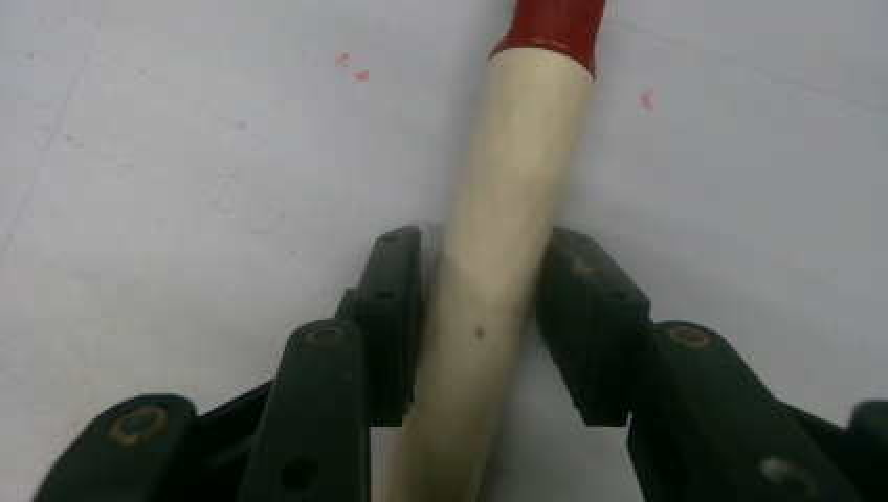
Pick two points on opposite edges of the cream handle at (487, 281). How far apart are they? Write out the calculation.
Actual size ≈ 1.8 cm
Edge pixels: (439, 269), (530, 293)
Apparent size = √((530 − 439)² + (293 − 269)²) = 94 px
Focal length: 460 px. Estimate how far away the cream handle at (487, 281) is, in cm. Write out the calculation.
Depth = focal length × actual size ÷ apparent size = 460 × 1.8 ÷ 94 = 8.8 cm
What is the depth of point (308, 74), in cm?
11.3
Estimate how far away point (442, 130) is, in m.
0.11
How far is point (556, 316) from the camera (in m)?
0.09
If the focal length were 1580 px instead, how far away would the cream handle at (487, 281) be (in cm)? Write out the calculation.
Depth = focal length × actual size ÷ apparent size = 1580 × 1.8 ÷ 94 = 30.3 cm
